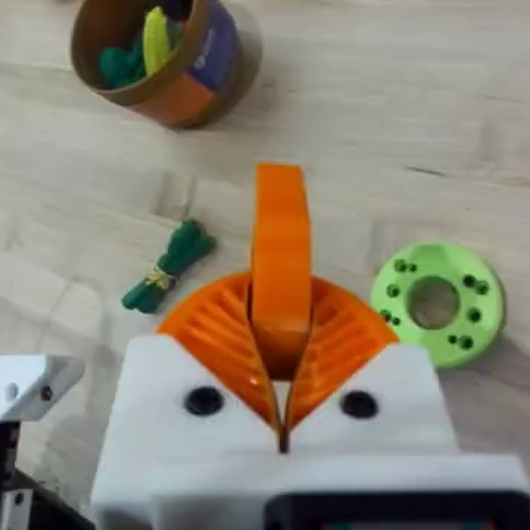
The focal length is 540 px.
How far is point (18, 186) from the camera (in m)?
0.635
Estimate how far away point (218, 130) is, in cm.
52.0
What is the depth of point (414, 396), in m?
0.122
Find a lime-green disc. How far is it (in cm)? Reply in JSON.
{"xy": [457, 343], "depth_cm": 36.3}
